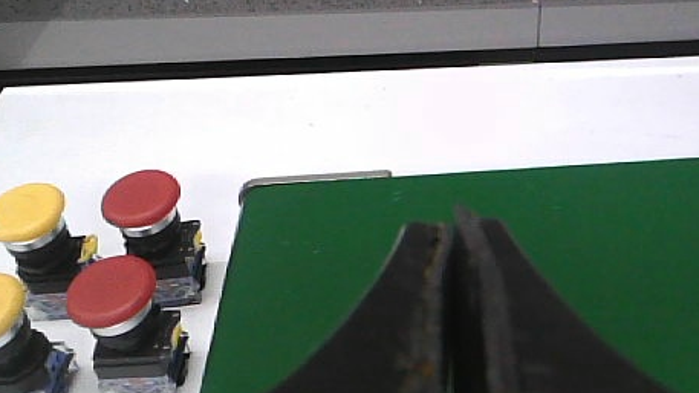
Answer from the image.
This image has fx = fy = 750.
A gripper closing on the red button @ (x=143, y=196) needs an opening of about 3.7 centimetres.
